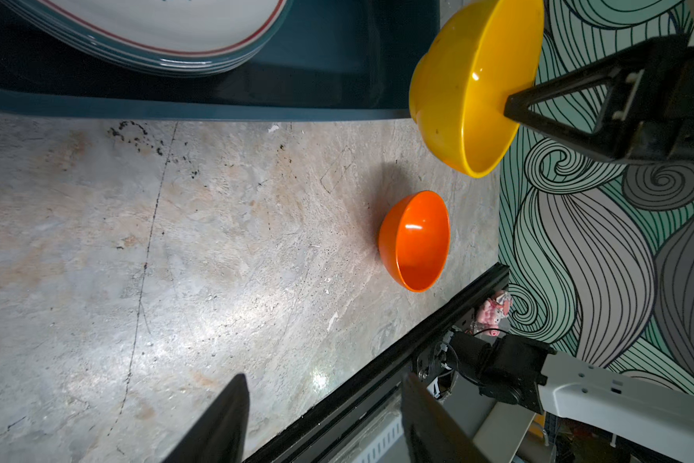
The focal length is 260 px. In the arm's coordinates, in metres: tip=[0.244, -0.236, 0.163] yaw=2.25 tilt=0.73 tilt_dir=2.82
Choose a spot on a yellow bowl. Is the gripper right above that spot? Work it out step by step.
Yellow bowl: at (467, 86)
Spot straight below the gripper: (206, 285)
Gap right in the image ≈ 0.110 m
Gap up in the image ≈ 0.125 m
Image right, in the arm's axes = (cos(yaw), sin(yaw)) = (cos(2.25), sin(2.25)) = (-0.628, 0.778)
Image up, in the arm's axes = (-sin(yaw), cos(yaw)) = (-0.778, -0.628)
Move = gap right × image right + gap up × image up = 0.110 × (-0.628, 0.778) + 0.125 × (-0.778, -0.628) = (-0.166, 0.007) m
Target = tip + move = (0.244, -0.236) + (-0.166, 0.007) = (0.078, -0.229) m
Length of the move = √((-0.166)² + 0.007²) = 0.166 m
Lined up (within 0.02 m)? 0.166 ≥ 0.02, so no
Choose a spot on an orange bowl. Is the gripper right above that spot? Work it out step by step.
Orange bowl: at (418, 240)
Spot straight below the gripper: (206, 285)
Gap right in the image ≈ 0.263 m
Gap up in the image ≈ 0.017 m
Image right, in the arm's axes = (cos(yaw), sin(yaw)) = (cos(2.25), sin(2.25)) = (-0.628, 0.778)
Image up, in the arm's axes = (-sin(yaw), cos(yaw)) = (-0.778, -0.628)
Move = gap right × image right + gap up × image up = 0.263 × (-0.628, 0.778) + 0.017 × (-0.778, -0.628) = (-0.178, 0.194) m
Target = tip + move = (0.244, -0.236) + (-0.178, 0.194) = (0.066, -0.042) m
Length of the move = √((-0.178)² + 0.194²) = 0.263 m
Lined up (within 0.02 m)? 0.263 ≥ 0.02, so no
